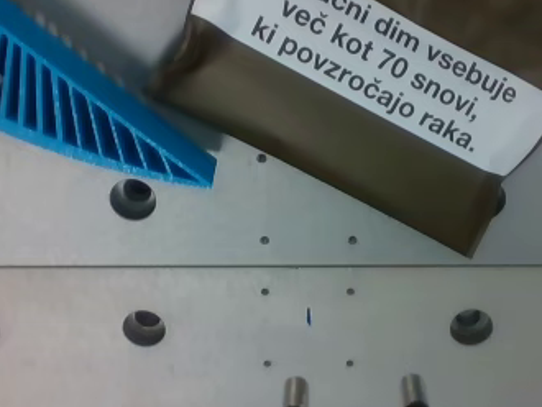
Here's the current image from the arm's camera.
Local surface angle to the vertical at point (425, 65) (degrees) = 74
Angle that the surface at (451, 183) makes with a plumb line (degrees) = 85
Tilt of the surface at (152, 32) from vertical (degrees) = 90
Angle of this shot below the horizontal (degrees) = 66
